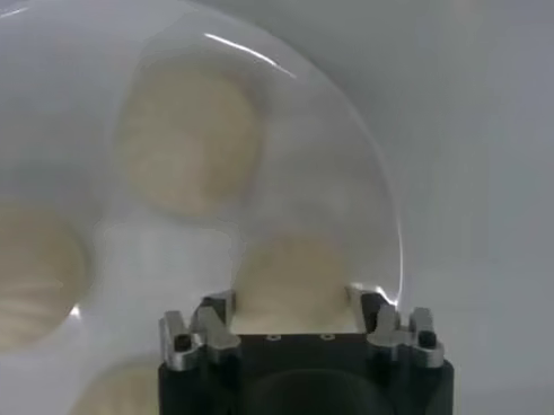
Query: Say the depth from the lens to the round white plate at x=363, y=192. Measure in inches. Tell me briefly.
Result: Around 9.7 inches.
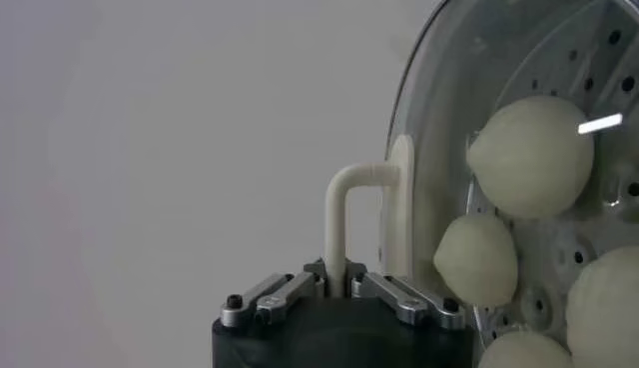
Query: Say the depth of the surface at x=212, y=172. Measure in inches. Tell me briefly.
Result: Around 21.8 inches.
